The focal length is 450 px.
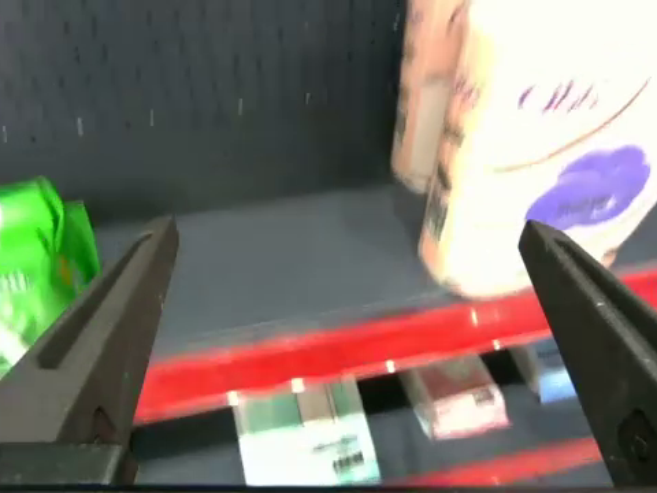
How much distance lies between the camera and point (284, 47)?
455 mm

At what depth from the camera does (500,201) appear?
26.5 cm

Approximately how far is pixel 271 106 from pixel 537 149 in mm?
317

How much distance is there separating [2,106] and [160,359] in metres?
0.324

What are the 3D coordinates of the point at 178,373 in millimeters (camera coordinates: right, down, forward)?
(-97, 82, 289)

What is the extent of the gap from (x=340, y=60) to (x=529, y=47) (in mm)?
302

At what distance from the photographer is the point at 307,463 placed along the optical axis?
0.572m

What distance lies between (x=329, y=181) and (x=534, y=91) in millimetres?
227

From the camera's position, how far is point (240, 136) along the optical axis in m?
0.469

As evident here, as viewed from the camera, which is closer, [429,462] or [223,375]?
[223,375]

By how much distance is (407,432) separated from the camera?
0.644 metres

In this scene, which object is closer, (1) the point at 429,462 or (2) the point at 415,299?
(2) the point at 415,299

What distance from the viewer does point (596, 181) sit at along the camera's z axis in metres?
0.267

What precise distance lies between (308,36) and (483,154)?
28.5 centimetres

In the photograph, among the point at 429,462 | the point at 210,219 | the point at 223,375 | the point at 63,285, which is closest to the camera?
the point at 63,285

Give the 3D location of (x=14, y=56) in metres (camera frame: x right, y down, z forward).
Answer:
(-0.285, -0.172, 0.405)

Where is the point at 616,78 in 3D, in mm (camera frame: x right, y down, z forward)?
(137, -80, 219)

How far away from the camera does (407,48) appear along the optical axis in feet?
1.126

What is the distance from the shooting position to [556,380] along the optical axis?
0.694 meters

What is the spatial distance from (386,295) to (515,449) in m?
0.462

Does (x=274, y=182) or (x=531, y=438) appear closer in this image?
(x=274, y=182)

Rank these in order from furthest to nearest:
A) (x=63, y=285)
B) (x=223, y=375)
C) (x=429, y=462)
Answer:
(x=429, y=462), (x=223, y=375), (x=63, y=285)

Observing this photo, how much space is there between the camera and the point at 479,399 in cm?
64.3
